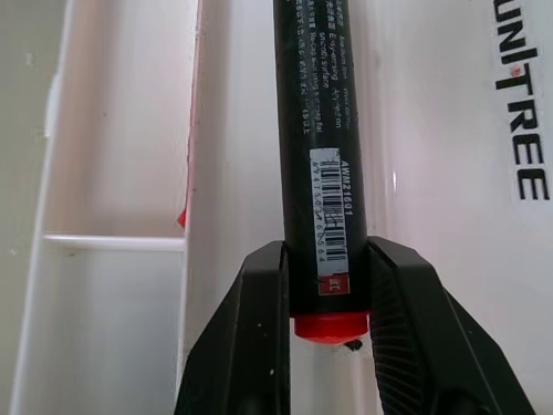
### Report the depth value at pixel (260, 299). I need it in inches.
2.8 inches

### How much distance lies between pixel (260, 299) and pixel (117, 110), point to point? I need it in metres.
0.115 metres

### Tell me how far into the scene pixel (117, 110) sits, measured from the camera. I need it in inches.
6.3 inches

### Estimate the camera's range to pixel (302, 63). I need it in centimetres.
9.6 centimetres

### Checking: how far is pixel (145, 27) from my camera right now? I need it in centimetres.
16.8 centimetres

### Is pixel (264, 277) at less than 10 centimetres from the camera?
yes

